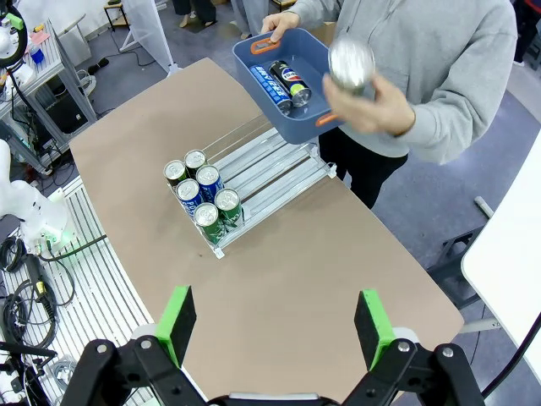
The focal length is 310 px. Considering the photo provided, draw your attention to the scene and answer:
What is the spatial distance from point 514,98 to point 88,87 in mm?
4022

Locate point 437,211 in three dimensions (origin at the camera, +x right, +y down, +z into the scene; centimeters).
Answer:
(107.0, 0.5, 174.4)

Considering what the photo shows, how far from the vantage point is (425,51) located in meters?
0.508

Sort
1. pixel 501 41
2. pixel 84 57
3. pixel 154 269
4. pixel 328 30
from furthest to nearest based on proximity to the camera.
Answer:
pixel 84 57, pixel 328 30, pixel 154 269, pixel 501 41

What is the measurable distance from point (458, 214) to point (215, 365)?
1.789 metres

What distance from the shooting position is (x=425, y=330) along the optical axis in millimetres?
635

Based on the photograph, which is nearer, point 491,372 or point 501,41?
point 501,41

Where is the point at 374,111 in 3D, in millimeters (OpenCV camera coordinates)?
(153, -144, 410)

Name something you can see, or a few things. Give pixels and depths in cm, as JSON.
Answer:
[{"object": "blue can", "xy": [272, 85], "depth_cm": 62.2}, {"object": "black can", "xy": [293, 82], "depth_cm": 61.7}]

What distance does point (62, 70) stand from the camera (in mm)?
1366

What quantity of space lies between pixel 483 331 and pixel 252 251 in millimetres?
1645

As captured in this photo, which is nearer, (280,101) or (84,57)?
(280,101)

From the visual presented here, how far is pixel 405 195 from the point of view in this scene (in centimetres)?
178.6

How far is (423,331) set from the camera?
24.96 inches

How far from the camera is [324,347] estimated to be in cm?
63.1

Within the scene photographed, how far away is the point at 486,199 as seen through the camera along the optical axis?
1.771m

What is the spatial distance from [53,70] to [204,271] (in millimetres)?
1571

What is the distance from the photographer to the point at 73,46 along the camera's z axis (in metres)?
2.146
